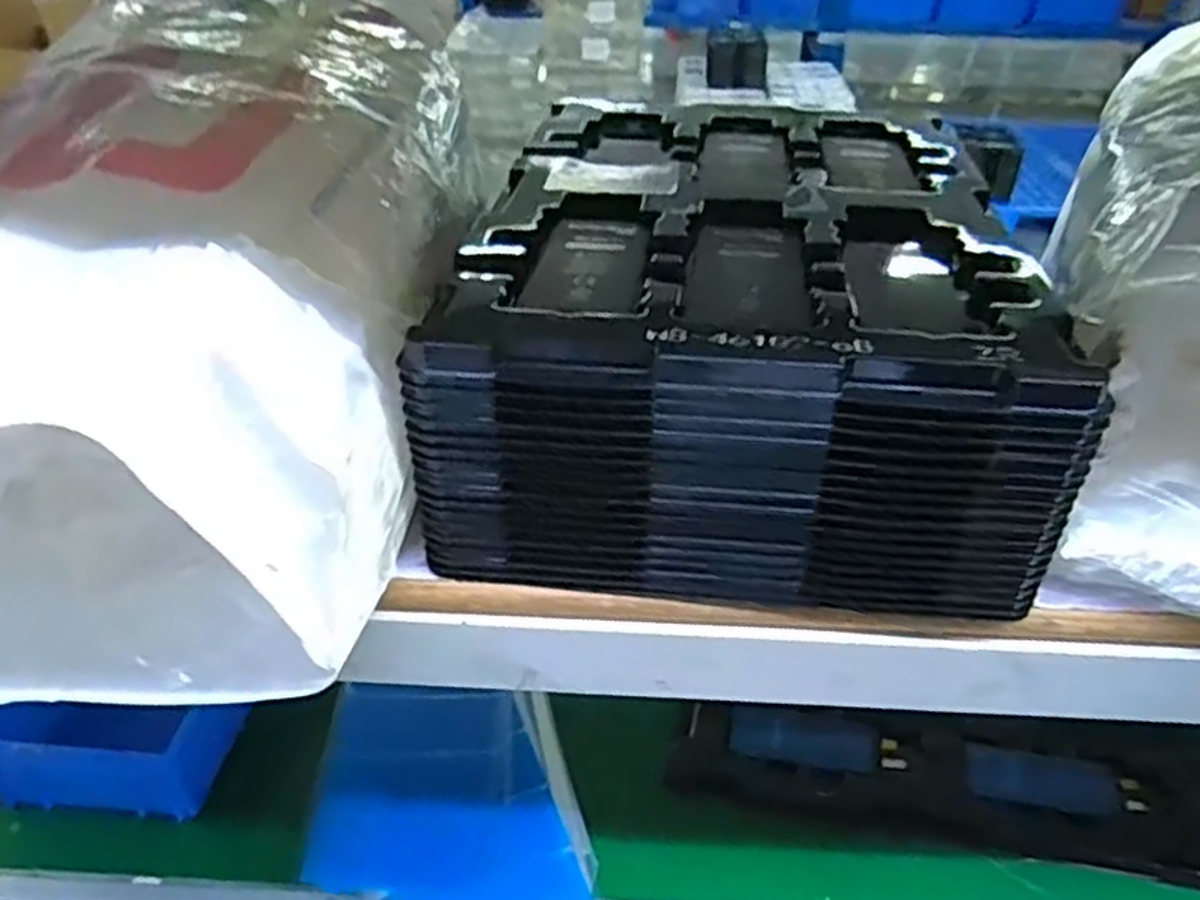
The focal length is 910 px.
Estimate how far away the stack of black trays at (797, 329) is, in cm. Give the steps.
Opposite edges: (397, 361), (1114, 361)
Actual span ≈ 34.4 cm
Span in the image = 1114 - 397 = 717 px
Distance = focal length × actual span / span in the image = 910 × 34.4 / 717 = 43.7 cm
